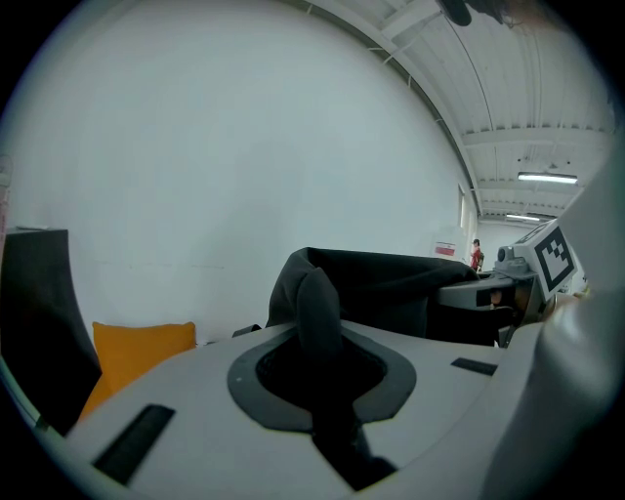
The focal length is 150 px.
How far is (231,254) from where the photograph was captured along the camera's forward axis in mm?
432

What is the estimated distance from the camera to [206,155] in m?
0.345

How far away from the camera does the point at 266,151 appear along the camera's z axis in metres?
0.433

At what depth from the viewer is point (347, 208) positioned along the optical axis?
628 mm

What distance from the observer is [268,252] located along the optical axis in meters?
0.490

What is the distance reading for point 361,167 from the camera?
641mm

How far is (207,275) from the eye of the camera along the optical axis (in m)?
0.401

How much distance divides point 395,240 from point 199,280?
98.6cm

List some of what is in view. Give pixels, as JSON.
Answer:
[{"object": "bag", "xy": [400, 288]}]

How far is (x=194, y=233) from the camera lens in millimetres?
368

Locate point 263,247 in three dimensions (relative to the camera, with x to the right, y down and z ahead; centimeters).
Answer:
(-17.4, -0.9, 47.9)

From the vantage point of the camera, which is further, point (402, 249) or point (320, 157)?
point (402, 249)

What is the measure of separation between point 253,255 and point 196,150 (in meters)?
0.385

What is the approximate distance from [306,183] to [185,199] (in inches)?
16.07

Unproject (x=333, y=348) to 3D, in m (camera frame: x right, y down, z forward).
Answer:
(0.012, 0.064, 0.085)

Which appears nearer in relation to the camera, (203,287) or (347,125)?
(203,287)

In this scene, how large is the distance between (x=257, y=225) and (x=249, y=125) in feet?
1.155

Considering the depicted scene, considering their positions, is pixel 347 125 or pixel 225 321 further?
pixel 347 125
